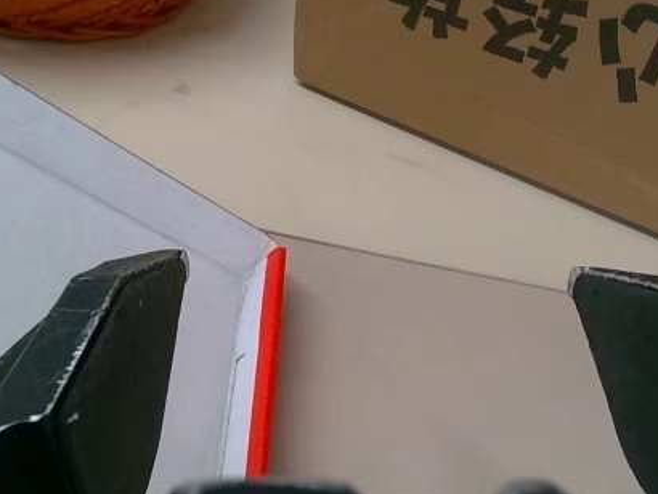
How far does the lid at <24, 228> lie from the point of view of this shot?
Somewhere near 0.205 m.
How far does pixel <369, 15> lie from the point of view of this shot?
Somewhere near 0.334 m.
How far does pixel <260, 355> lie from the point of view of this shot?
Somewhere near 0.223 m.
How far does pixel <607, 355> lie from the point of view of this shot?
Somewhere near 0.093 m.
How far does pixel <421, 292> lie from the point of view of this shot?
Somewhere near 0.273 m.
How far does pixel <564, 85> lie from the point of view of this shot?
Somewhere near 0.297 m.
